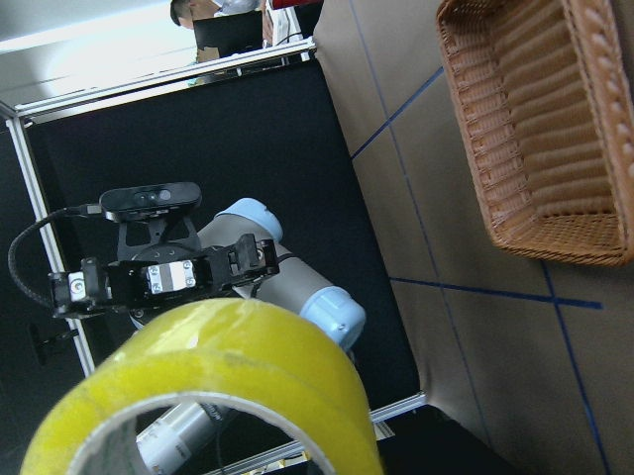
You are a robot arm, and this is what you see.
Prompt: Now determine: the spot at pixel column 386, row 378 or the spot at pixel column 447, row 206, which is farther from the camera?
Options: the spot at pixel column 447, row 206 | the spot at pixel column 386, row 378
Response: the spot at pixel column 386, row 378

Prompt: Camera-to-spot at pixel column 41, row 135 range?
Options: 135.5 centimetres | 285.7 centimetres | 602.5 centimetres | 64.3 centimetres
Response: 135.5 centimetres

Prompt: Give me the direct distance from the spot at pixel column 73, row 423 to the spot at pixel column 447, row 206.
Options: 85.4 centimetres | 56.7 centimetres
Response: 85.4 centimetres

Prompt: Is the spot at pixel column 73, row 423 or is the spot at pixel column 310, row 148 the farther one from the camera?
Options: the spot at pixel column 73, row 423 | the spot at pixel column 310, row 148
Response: the spot at pixel column 310, row 148

